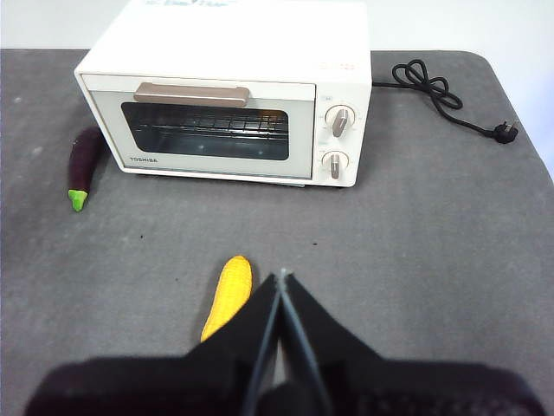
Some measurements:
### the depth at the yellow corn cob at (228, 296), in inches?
17.7 in

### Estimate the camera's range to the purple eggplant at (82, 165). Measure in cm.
61.0 cm

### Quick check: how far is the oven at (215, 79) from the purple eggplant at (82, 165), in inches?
11.4 in

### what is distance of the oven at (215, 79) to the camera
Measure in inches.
18.2 in

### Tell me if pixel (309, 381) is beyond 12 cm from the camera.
nope

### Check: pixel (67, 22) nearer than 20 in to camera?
nope

